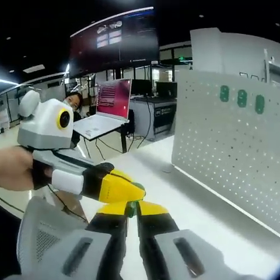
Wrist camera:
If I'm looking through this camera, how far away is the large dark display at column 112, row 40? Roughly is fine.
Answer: The depth is 48 cm.
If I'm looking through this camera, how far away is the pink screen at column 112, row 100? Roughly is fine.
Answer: The depth is 73 cm.
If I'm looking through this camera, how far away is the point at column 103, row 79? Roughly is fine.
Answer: The depth is 424 cm.
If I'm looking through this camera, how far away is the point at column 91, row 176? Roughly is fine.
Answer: The depth is 11 cm.
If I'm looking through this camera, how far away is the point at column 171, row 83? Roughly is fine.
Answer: The depth is 316 cm.
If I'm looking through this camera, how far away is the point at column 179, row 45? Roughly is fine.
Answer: The depth is 280 cm.
